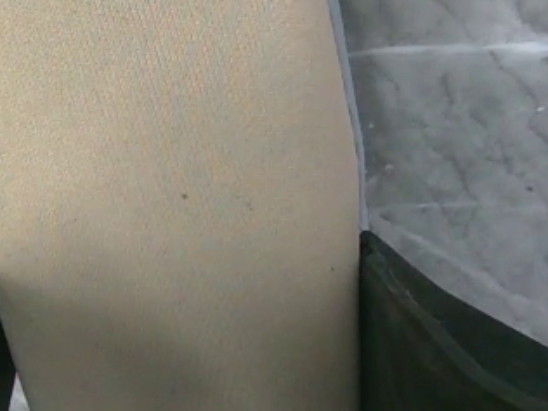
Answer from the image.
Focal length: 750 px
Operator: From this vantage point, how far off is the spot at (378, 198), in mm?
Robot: 168
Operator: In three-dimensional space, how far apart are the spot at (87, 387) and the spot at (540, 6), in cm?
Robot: 11.1
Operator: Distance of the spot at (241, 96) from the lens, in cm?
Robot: 10.6
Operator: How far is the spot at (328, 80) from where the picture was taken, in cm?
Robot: 11.5
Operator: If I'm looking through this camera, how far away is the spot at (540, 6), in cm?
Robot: 15.0
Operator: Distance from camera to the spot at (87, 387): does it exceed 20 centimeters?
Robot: no
